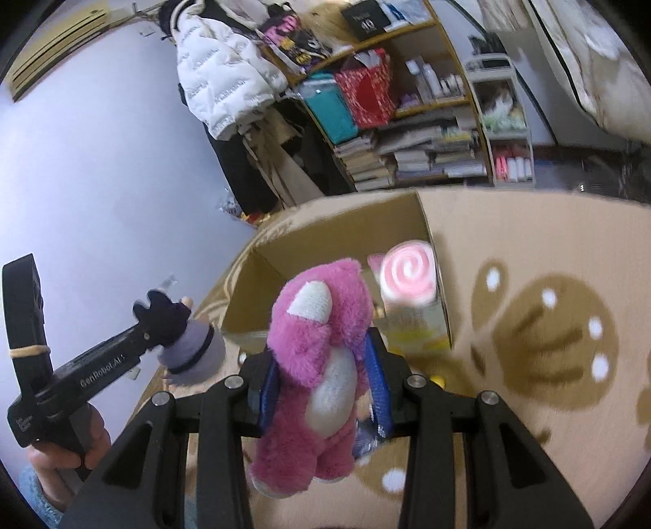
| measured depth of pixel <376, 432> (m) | 0.203 |
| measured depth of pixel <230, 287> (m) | 0.587 |
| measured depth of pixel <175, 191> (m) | 1.108 |
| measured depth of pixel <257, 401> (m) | 0.071 |
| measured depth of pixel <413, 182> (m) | 1.068 |
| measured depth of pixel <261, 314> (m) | 0.343 |
